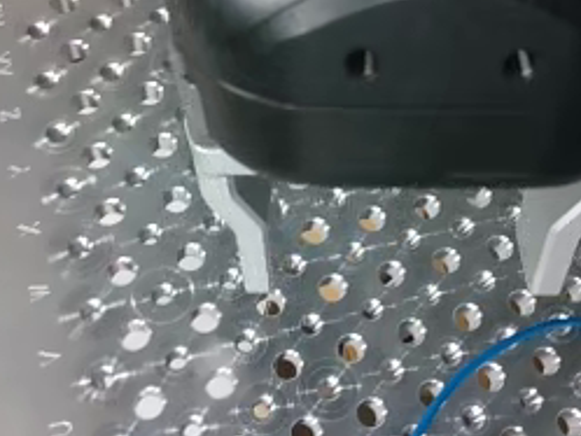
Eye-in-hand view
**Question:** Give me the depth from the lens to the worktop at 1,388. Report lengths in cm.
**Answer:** ~20.3 cm

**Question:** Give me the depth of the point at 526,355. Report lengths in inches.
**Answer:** ~8.6 in

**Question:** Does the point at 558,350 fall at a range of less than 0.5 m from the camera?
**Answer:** Yes

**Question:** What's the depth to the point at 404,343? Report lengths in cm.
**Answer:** ~21.7 cm

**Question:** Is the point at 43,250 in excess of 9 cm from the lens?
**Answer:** Yes

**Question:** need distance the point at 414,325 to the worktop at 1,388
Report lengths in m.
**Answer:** ~0.119 m

